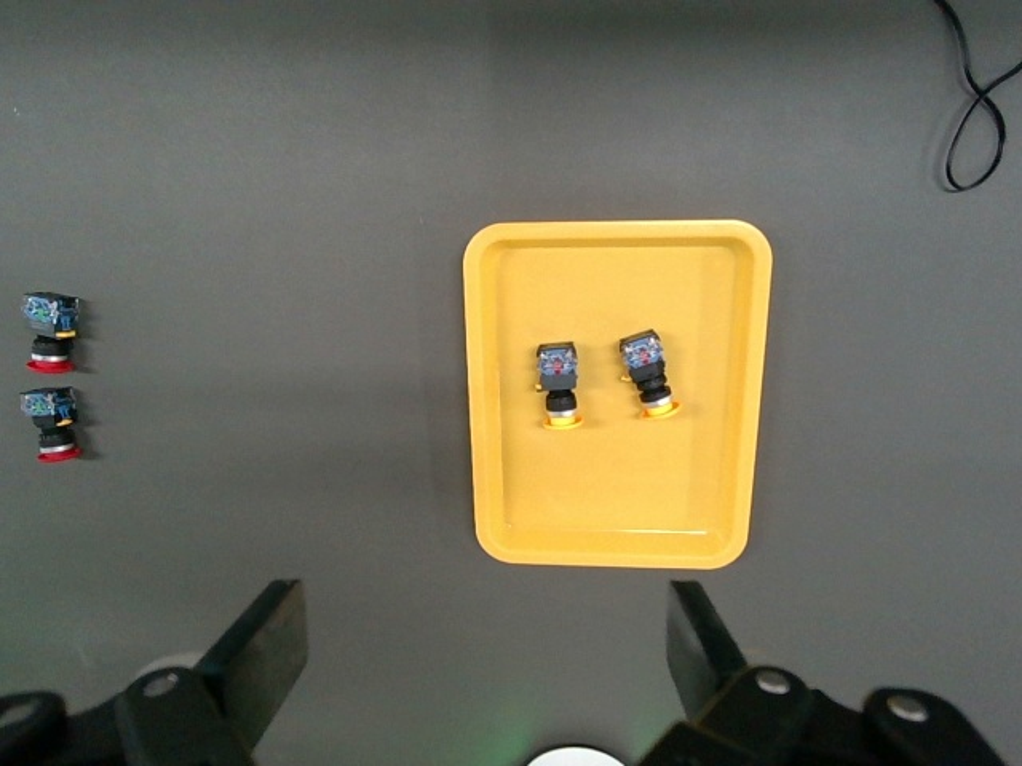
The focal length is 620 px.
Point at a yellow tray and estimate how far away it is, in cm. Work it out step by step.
Location: (623, 490)
Edges: (617, 222), (617, 565)
Apparent size = 565 - 222 = 343 px
Actual size ≈ 33.6 cm
Depth = focal length · actual size / apparent size = 620 · 33.6 / 343 = 60.7 cm
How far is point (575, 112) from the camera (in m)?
0.537
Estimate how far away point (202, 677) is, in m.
0.112
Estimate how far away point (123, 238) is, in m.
0.607
